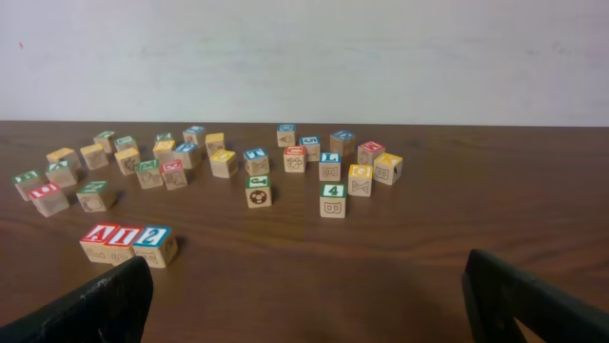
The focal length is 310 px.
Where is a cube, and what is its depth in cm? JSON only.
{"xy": [387, 162], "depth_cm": 41.9}
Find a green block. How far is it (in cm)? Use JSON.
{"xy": [93, 187], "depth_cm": 40.1}
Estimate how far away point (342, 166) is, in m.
0.48
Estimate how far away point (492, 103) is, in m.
0.56
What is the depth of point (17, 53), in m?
0.64
